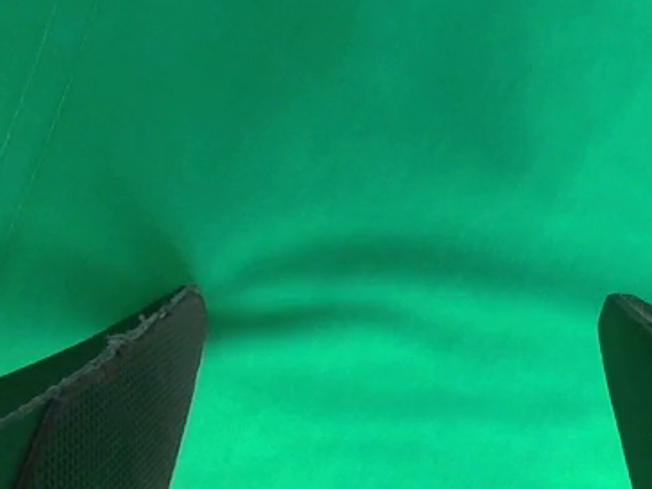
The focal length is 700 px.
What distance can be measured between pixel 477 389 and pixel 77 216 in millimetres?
119

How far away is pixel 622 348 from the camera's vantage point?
12.8cm

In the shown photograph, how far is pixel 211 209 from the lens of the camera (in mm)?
155

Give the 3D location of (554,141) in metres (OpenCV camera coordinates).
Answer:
(0.056, -0.025, 0.167)

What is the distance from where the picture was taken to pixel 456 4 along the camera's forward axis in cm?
14.4

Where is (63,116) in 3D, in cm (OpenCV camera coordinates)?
(-4.9, -2.4, 13.8)

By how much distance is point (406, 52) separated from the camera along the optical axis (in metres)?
0.147

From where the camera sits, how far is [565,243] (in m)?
0.184

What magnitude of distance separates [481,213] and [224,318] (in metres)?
0.067

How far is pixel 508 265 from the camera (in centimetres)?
18.3

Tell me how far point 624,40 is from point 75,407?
13.8 centimetres

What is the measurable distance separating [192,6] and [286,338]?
3.23 inches

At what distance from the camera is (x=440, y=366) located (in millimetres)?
195

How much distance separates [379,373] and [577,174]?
0.246 feet

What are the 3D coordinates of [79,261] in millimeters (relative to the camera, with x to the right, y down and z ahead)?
(-50, 3, 153)

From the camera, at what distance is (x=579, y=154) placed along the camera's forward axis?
170mm

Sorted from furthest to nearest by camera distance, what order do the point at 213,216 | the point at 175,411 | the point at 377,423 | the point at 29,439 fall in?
the point at 377,423, the point at 213,216, the point at 175,411, the point at 29,439

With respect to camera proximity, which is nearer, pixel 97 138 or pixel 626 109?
pixel 97 138

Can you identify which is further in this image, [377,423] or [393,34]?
[377,423]

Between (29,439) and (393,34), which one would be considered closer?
(29,439)

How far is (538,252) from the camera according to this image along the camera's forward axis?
184 millimetres

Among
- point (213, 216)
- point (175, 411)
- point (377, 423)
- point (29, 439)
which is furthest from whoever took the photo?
point (377, 423)

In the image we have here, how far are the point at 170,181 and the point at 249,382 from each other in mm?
59
